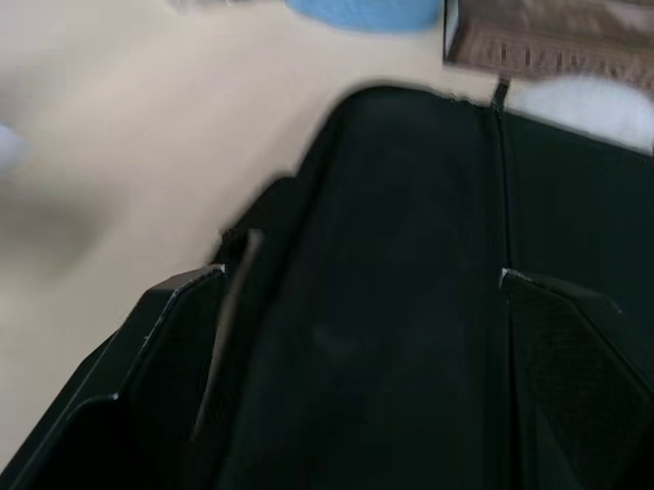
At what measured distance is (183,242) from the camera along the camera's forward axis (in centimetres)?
19.0

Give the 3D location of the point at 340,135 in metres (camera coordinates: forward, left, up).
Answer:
(0.231, -0.007, 0.062)

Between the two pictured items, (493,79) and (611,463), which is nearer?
(611,463)

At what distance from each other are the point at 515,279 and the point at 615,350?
1.33 inches

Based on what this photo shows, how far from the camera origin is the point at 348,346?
165 millimetres

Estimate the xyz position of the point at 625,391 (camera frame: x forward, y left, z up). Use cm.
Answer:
(5.9, -4.4, -2.2)

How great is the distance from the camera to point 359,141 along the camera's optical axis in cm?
22.4

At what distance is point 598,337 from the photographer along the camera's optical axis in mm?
65

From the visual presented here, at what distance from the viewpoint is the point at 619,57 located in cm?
29.8

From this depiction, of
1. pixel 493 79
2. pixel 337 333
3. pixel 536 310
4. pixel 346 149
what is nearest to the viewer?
pixel 536 310

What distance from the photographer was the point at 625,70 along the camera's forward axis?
0.303m

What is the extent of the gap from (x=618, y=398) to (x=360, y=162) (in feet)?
0.563

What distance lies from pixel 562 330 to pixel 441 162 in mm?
166

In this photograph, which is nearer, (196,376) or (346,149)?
(196,376)

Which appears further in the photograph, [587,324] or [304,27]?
[304,27]

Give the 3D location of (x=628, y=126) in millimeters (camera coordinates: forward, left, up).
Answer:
(279, -209, 82)

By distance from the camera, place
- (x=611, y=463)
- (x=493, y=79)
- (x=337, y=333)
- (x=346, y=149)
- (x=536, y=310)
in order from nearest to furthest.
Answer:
(x=611, y=463) < (x=536, y=310) < (x=337, y=333) < (x=346, y=149) < (x=493, y=79)

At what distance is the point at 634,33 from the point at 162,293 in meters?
0.379

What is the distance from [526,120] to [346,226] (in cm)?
16.5

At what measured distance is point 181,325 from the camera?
71mm

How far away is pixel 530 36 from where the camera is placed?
11.77 inches

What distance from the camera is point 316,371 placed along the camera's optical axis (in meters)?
0.157
